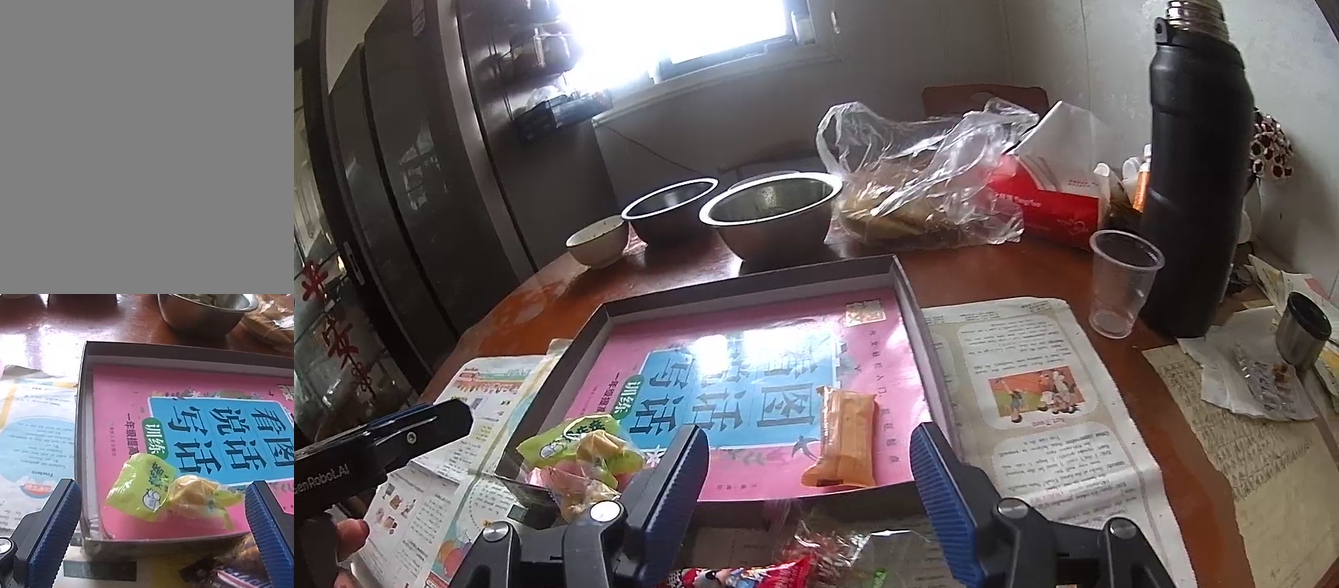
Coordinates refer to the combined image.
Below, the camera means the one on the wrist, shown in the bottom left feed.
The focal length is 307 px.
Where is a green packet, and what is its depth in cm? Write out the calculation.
Location: (145, 487)
Edges: (118, 474), (166, 498)
Size in pixels = √((166 − 118)² + (498 − 474)²) = 54 px
Physical size ≈ 3.8 cm
Distance from the camera = focal length × physical size ÷ size in pixels = 307 × 3.8 ÷ 54 = 21.6 cm
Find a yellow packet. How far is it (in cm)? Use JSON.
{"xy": [202, 497], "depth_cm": 21.1}
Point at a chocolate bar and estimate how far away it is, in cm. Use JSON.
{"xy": [242, 586], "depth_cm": 16.4}
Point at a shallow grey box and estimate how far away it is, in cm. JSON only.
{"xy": [197, 356], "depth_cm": 36.8}
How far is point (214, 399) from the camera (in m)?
0.34
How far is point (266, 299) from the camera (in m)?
0.47
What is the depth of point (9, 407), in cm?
28.0
